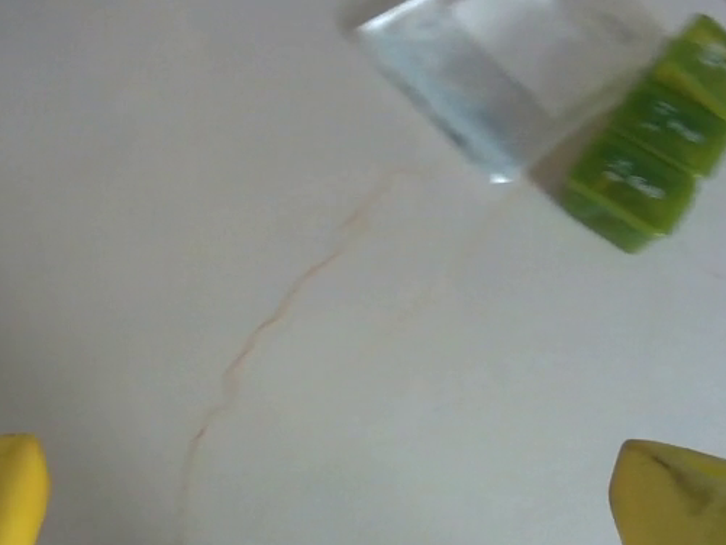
Prompt: depth check: point (393, 15) vs point (612, 125), which is farther
Response: Point (393, 15).

Prompt: distance from point (612, 125) to point (700, 470)?
Response: 172 millimetres.

Prompt: From this vantage point, how far off is point (231, 154)?
Response: 237 millimetres.

Prompt: How far off is point (700, 470) from whoever took this picture?
Response: 81 millimetres.

Prompt: For this image, is point (39, 165) less than 100 millimetres away from the camera?
Response: Nope.

Prompt: Say the depth of point (503, 474).
Response: 196 millimetres.

Prompt: At what distance from the camera does point (151, 167) appear?
Response: 234 millimetres.

